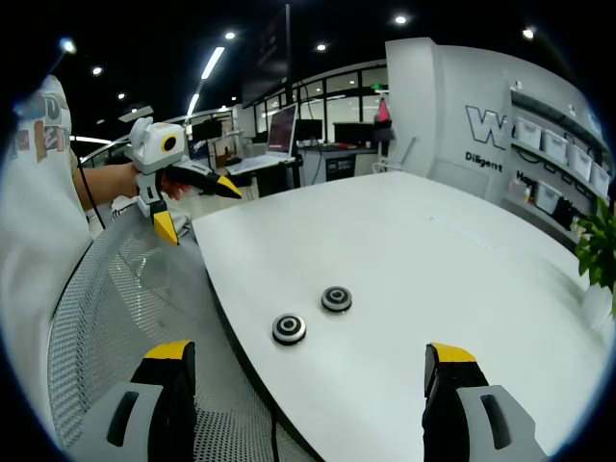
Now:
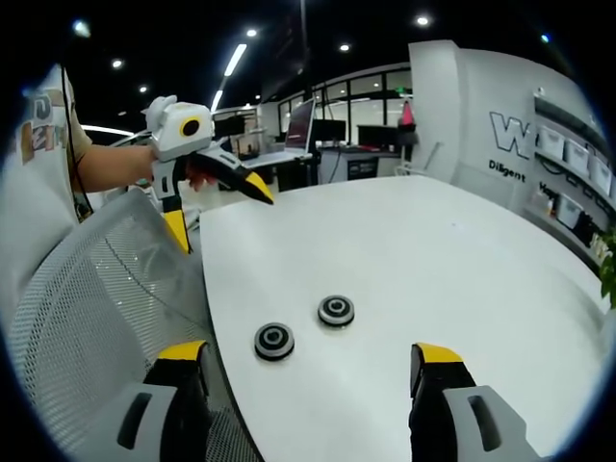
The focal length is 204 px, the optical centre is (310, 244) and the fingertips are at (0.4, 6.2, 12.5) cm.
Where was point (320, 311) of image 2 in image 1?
[323, 300]
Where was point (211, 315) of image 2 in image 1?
[223, 310]
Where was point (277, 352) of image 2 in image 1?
[293, 338]
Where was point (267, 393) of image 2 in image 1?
[289, 373]
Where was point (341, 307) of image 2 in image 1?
[340, 296]
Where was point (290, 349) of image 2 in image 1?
[303, 334]
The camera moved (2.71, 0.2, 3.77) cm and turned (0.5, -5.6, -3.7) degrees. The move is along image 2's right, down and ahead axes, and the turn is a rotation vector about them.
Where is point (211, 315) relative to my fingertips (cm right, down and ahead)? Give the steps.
Match in image 1: (223, 310)
Lens distortion: too large to triangulate
Depth by eye ≈ 23.5 cm
Right of the camera ≈ -13.1 cm
Down from the camera ≈ 9.4 cm
Offset = (right, down, depth) - fingertips = (-13.1, 9.4, 23.5) - (0.4, 6.2, 12.5) = (-13.5, 3.2, 11.0) cm
Between the fingers? no
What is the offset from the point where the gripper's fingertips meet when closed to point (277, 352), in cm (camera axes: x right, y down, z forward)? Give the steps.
Match in image 1: (293, 338)
Lens distortion: noticeable, but triangulation still works here
Without the rotation = (293, 338) rotated by (-0.5, 5.6, 3.7) degrees = (307, 339)
Shift in x = 307 - 277 = 30 px
Pixels from centre = 307 - 310 = -3 px
Depth = (focal length * move right - pixels from centre * move ahead) / shift = (204 * 2.71 - (-3) * 3.77) / 30 = (552.84 - (-11.31)) / 30 = 564.15 / 30 = 18.8 cm
Right of the camera ≈ -3.4 cm
Down from the camera ≈ 11.3 cm
Offset = (right, down, depth) - fingertips = (-3.4, 11.3, 18.8) - (0.4, 6.2, 12.5) = (-3.8, 5.1, 6.3) cm
Between the fingers? no
